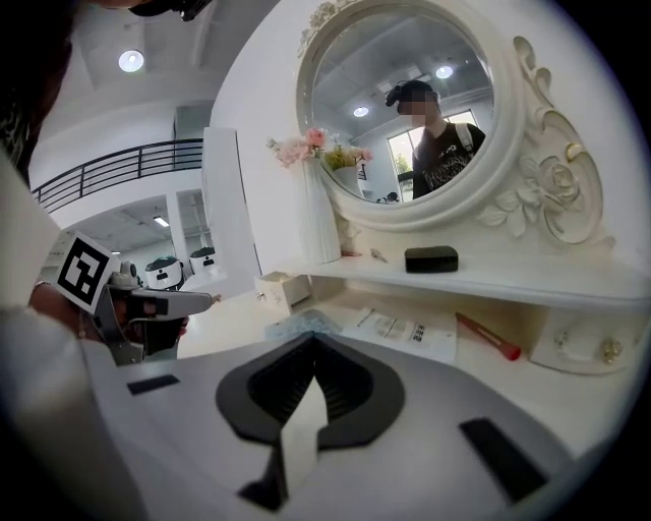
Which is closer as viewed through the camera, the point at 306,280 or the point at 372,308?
the point at 372,308

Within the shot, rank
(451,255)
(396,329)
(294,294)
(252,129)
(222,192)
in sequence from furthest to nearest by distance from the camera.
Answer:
1. (222,192)
2. (252,129)
3. (294,294)
4. (396,329)
5. (451,255)

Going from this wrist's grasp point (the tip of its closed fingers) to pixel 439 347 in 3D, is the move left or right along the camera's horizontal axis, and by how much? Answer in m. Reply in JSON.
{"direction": "right", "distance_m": 0.151}

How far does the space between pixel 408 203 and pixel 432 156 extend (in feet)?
0.343

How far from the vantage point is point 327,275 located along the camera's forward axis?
0.276m

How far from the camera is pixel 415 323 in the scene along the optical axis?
0.665ft

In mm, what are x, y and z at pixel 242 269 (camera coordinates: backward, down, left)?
(-1018, 71, 568)

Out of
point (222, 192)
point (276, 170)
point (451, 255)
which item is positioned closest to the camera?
point (451, 255)

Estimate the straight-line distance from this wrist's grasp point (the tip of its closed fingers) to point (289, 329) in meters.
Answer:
0.177

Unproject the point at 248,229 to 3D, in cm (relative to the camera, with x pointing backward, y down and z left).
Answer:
(-103.9, -21.5, 53.5)

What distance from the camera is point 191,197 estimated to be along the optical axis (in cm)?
257.4

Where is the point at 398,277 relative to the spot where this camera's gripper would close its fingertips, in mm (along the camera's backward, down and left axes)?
(-73, -30, -101)

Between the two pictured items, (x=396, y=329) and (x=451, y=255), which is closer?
(x=451, y=255)

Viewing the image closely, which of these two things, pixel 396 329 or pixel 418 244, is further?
pixel 418 244

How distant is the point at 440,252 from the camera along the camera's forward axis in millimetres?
165

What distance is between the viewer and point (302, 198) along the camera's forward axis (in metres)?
0.320

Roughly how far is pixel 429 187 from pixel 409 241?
4.07 inches

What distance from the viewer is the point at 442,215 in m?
0.198

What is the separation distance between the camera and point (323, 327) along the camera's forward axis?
24.9 cm

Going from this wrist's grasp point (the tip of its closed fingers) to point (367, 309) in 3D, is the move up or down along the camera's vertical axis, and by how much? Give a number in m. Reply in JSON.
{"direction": "down", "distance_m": 0.038}

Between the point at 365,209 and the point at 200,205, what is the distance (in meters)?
3.825

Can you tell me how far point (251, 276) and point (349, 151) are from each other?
1.006m

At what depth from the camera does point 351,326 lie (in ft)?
0.753

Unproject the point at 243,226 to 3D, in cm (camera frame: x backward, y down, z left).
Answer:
(-101.4, -23.3, 56.3)

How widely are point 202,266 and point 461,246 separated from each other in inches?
108.54

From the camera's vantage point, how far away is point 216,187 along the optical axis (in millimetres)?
873

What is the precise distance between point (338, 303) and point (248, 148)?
1.017m
